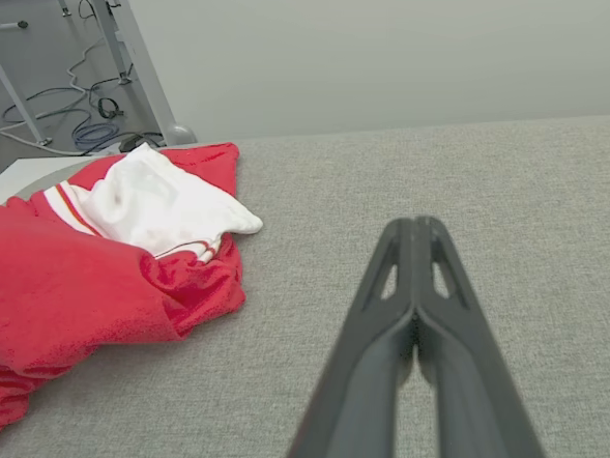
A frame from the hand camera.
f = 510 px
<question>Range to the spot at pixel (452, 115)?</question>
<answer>About 0.663m</answer>
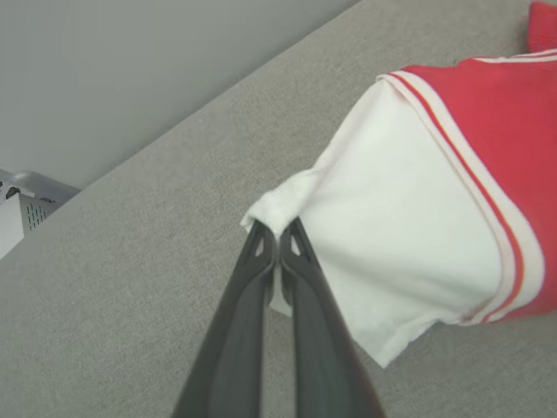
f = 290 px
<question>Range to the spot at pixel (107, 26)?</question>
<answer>About 0.348m</answer>
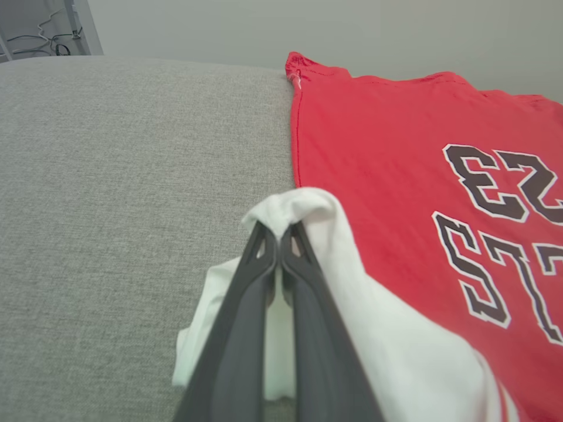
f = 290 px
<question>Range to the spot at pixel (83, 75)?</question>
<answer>About 0.278m</answer>
